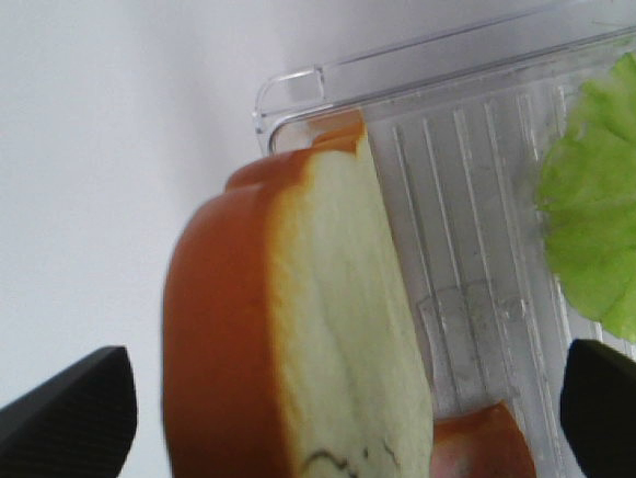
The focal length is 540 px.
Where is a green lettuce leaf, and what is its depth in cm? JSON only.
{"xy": [619, 191], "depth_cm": 17.7}
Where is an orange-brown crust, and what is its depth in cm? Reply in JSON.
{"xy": [222, 417], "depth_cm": 7.1}
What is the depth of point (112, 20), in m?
0.191
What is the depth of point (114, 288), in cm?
21.2
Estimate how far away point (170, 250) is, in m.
0.207
